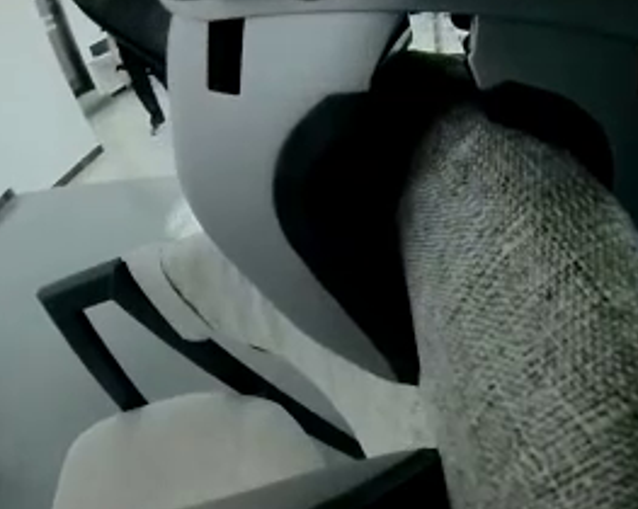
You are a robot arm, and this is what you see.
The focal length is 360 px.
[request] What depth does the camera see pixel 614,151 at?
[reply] 6.7cm
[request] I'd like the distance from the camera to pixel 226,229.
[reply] 12.0cm
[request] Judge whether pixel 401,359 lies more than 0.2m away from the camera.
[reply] no
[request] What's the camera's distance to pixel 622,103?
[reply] 5.8cm
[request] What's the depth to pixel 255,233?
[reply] 11.7cm
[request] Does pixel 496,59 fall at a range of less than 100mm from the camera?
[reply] yes
